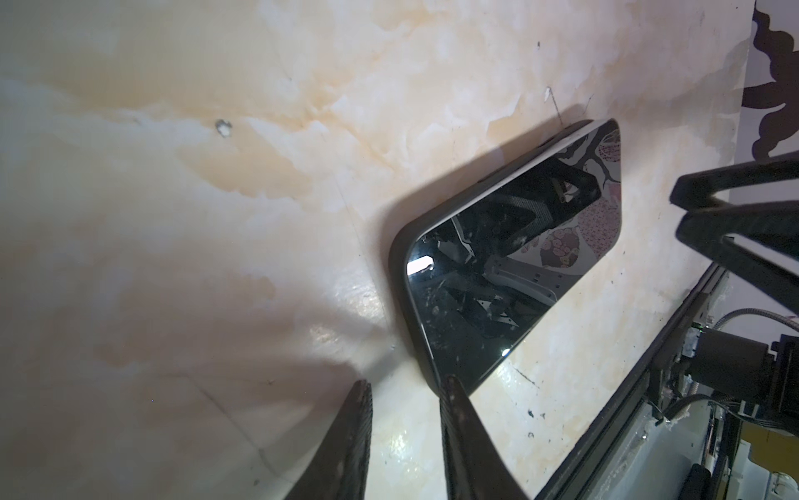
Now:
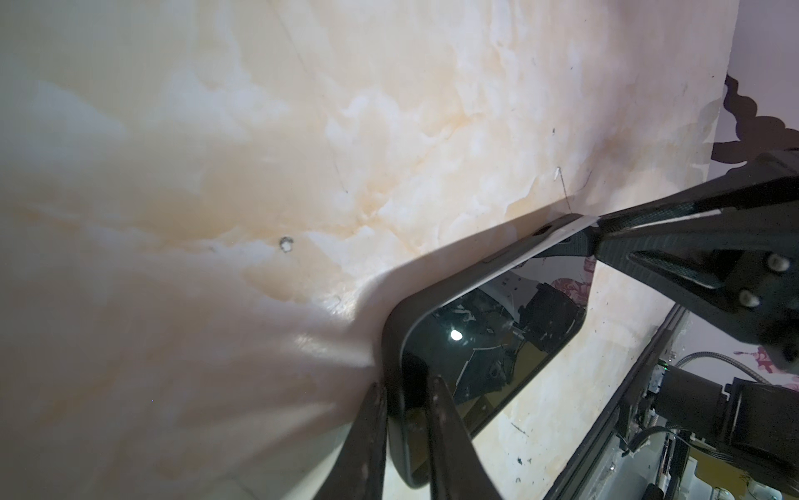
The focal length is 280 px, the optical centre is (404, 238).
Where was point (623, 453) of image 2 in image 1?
[657, 421]
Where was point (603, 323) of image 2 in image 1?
[620, 274]
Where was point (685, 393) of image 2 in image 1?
[725, 356]
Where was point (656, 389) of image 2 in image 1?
[690, 353]
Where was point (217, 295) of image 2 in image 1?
[149, 173]
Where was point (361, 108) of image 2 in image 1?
out of view
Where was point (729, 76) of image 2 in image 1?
[758, 11]
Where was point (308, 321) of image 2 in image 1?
[259, 218]
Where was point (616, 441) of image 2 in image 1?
[648, 409]
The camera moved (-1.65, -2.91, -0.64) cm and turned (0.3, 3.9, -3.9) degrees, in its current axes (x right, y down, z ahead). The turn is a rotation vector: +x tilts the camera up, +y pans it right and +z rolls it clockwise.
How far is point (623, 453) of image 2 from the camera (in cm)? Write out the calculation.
Same point in image 1: (657, 421)
Lens distortion: small, but non-square pixels can throw off triangulation
Estimated depth ≈ 33.1 cm
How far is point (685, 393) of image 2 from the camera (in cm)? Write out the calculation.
Same point in image 1: (725, 356)
Lens distortion: small, but non-square pixels can throw off triangulation
Estimated depth ≈ 33.5 cm
